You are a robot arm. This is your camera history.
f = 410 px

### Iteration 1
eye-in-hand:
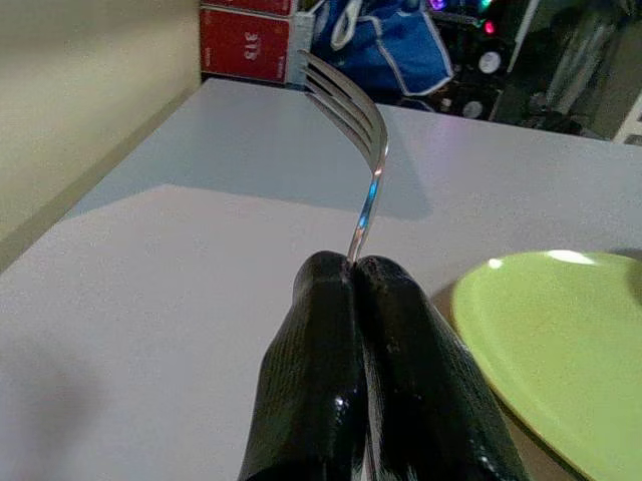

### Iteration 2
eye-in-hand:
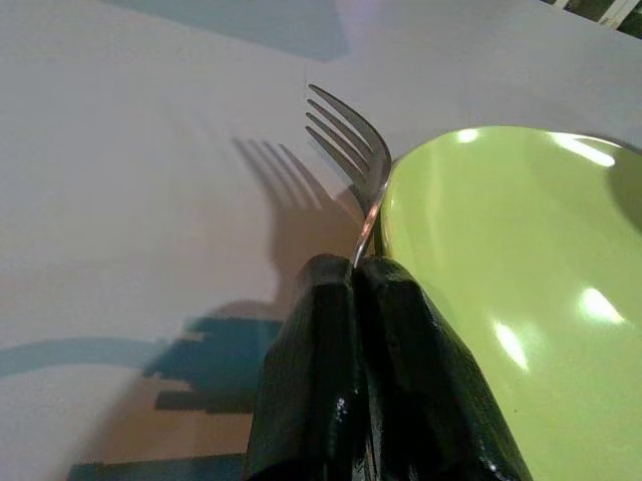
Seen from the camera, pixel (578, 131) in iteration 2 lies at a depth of 24.7 cm.
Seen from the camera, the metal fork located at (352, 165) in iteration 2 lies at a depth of 15.4 cm.
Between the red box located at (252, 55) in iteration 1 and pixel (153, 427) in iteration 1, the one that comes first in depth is pixel (153, 427) in iteration 1.
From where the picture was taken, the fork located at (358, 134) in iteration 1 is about 11.8 cm away.
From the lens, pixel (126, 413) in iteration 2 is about 8.2 cm away.
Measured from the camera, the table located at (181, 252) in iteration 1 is 27.2 cm away.
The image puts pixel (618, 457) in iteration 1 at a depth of 17.9 cm.
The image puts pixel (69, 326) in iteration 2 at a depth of 8.8 cm.
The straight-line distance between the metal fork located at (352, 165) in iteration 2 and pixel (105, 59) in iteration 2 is 9.9 cm.
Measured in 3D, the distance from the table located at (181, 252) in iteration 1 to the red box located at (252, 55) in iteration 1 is 52.2 cm.
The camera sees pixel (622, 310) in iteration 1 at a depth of 27.6 cm.
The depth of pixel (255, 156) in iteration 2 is 14.1 cm.
